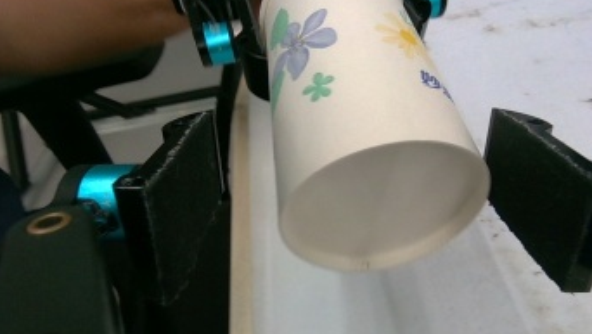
Prompt: Please tell me the depth of the point at 566,108 as seen from the camera.
Response: 25.9 cm.

Prompt: Please tell me the depth of the point at 497,35 as seen from the camera.
Response: 33.8 cm.

Prompt: Please tell me the depth of the point at 66,147 as seen from the camera.
Response: 45.6 cm.

Prompt: Please tell me the depth of the point at 6,108 as seen from the camera.
Response: 40.7 cm.

